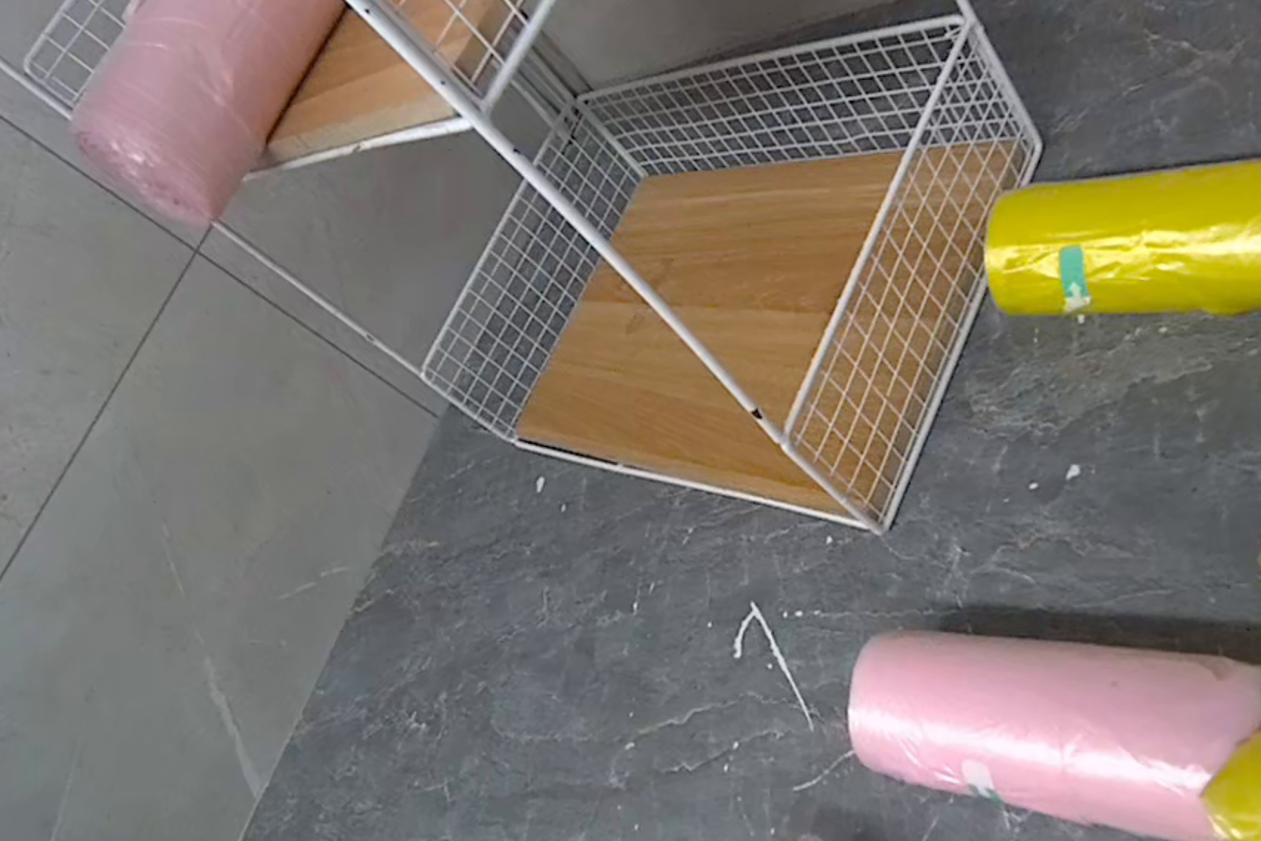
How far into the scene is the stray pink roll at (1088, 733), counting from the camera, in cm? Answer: Around 30.3 centimeters.
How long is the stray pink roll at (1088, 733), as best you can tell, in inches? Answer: Around 4.8 inches.
